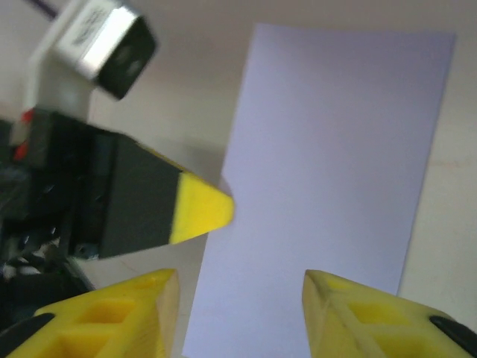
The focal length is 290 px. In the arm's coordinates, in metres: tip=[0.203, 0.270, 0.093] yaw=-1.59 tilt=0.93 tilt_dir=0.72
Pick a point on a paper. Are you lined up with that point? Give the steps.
Paper: at (337, 115)
Where the gripper would land if lowered vertically: (347, 263)
Gap right in the picture ~ -0.003 m
Gap up in the picture ~ 0.084 m
Picture right, in the arm's axes = (cos(yaw), sin(yaw)) = (cos(-1.59), sin(-1.59)) = (-0.019, -1.000)
Picture up, in the arm's axes = (-sin(yaw), cos(yaw)) = (1.000, -0.019)
Move = gap right * picture right + gap up * picture up = -0.003 * (-0.019, -1.000) + 0.084 * (1.000, -0.019) = (0.084, 0.001) m
Goal = tip + move = (0.203, 0.270) + (0.084, 0.001) = (0.287, 0.271) m
Length of the move = sqrt(0.084**2 + 0.001**2) = 0.084 m
Lined up (within 0.02 m)? 0.084 >= 0.02, so no
